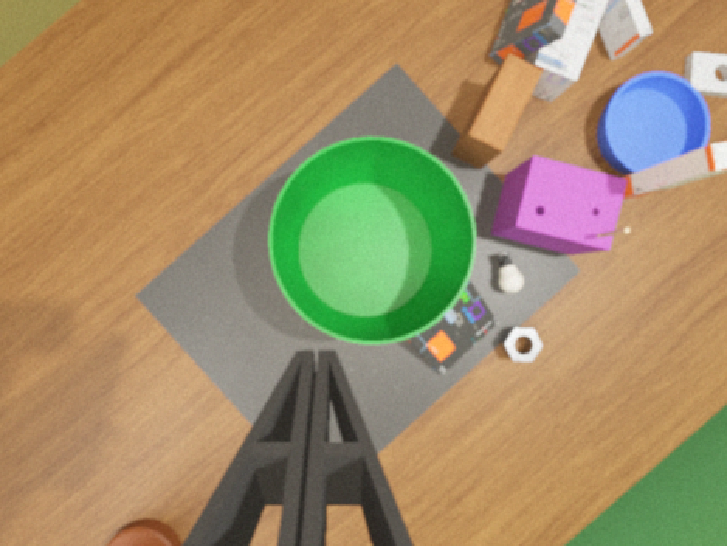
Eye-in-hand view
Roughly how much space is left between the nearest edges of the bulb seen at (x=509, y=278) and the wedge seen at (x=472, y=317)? Approx. 1 inch.
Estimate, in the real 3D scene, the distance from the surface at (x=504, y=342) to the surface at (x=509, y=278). Approx. 3 inches.
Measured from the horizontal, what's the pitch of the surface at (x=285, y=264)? Approx. 81 degrees.
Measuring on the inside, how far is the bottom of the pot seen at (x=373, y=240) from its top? Approx. 4 inches.
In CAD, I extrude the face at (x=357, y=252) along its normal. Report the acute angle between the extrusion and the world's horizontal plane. Approx. 90 degrees.
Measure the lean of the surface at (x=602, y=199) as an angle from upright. Approx. 90 degrees.
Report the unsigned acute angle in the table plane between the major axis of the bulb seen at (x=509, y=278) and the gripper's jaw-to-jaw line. Approx. 74 degrees.
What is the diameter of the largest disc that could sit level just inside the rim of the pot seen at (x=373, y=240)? Approx. 8 inches.
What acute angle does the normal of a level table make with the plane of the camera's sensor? Approx. 86 degrees.
